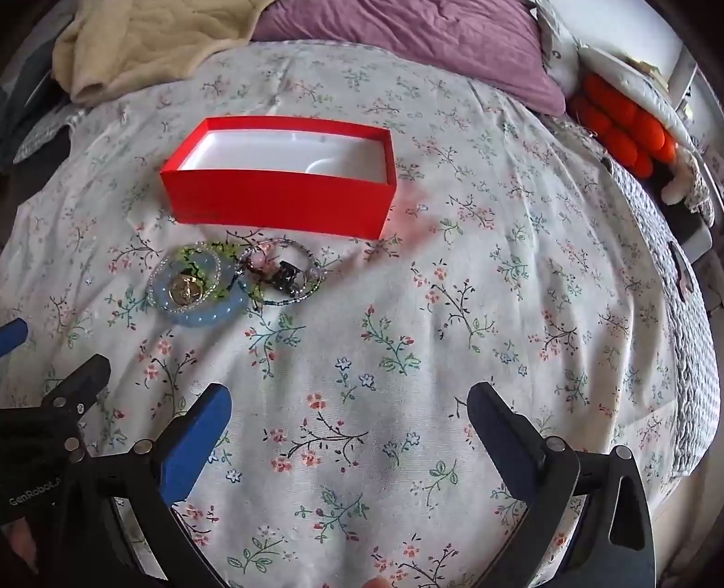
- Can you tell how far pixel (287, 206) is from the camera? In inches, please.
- 7.8 inches
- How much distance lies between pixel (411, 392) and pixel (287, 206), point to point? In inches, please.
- 6.2 inches
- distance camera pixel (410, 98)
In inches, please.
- 13.8 inches
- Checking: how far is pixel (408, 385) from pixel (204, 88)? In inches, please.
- 20.5 inches
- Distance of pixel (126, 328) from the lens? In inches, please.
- 6.1 inches
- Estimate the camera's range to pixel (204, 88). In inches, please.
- 12.6 inches
